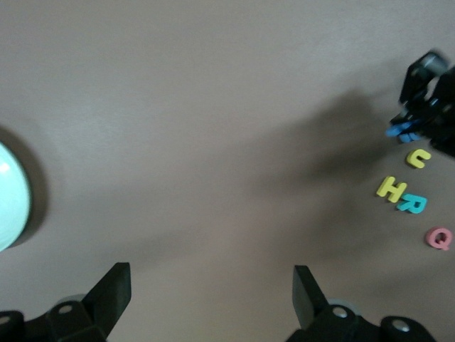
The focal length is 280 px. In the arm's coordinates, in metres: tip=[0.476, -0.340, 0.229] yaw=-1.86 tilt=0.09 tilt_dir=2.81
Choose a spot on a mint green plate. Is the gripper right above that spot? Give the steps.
Mint green plate: at (15, 188)
Where the gripper would land: (223, 187)
Error right in the image ≈ -0.298 m
Error up in the image ≈ 0.006 m
Image right, in the arm's axes = (cos(yaw), sin(yaw)) = (cos(-1.86), sin(-1.86)) = (-0.285, -0.958)
Image up, in the arm's axes = (-sin(yaw), cos(yaw)) = (0.958, -0.285)
Move = error right * image right + error up * image up = -0.298 * (-0.285, -0.958) + 0.006 * (0.958, -0.285) = (0.091, 0.284) m
Target = tip + move = (0.476, -0.340) + (0.091, 0.284) = (0.567, -0.056) m
Length of the move = sqrt(0.091^2 + 0.284^2) = 0.298 m
Lined up (within 0.02 m)? 0.298 >= 0.02, so no
